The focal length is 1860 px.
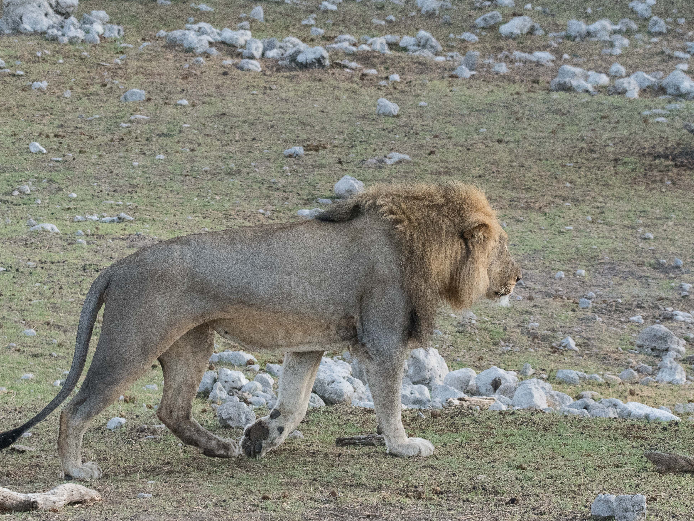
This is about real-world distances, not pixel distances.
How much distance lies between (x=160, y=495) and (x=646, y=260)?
1442 cm

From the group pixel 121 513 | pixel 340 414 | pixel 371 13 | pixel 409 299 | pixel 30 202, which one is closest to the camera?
pixel 121 513

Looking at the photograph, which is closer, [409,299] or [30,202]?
[409,299]

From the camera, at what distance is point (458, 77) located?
3730 cm

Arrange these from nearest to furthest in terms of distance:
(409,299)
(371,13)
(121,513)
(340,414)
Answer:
1. (121,513)
2. (409,299)
3. (340,414)
4. (371,13)

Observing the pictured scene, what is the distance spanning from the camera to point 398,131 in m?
30.7

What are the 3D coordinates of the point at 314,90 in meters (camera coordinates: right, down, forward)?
(-0.60, -3.12, 34.12)

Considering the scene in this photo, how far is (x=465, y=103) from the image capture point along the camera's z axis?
3405 cm

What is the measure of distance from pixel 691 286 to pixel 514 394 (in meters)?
6.70

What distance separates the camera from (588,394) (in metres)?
15.6

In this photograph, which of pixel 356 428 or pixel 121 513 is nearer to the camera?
pixel 121 513

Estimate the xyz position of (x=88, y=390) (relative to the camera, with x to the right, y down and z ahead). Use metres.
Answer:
(-1.42, 0.71, 10.22)

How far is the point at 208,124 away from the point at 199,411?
17.1 metres

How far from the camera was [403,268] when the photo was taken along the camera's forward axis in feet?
36.9

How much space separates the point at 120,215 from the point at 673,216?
7.94 m

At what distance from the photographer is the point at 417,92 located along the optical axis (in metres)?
34.8

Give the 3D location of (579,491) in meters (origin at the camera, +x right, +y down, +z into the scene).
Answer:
(1.23, 1.22, 9.89)

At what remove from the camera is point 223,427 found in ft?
42.5

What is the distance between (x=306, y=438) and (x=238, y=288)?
7.40 feet

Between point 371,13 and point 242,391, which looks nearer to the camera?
point 242,391

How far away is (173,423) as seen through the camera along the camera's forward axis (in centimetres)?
1148

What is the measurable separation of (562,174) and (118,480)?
18812mm

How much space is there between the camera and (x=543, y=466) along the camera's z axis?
1106cm
